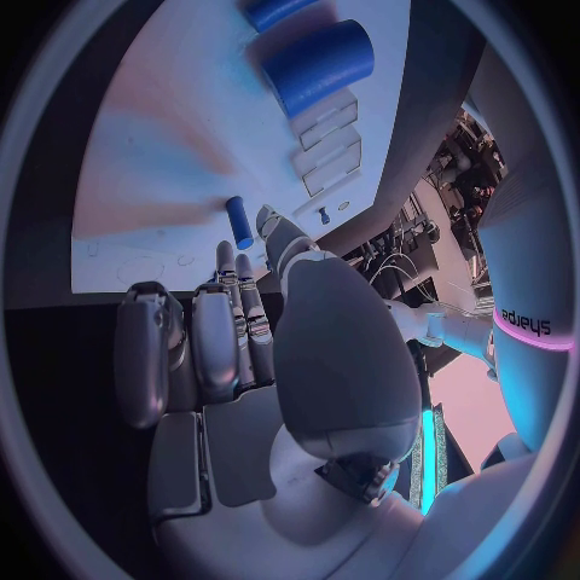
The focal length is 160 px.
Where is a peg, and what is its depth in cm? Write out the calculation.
Pixel: (238, 220)
Opposite edges: (232, 197), (246, 248)
Apparent span = sqrt((246 - 232)**2 + (248 - 197)**2) = 53 px
True span ~ 4.3 cm
Distance = focal length * true span / apparent span = 160 * 4.3 / 53 = 13.0 cm
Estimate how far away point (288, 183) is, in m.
0.167
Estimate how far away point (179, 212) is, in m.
0.127
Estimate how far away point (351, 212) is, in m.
0.306
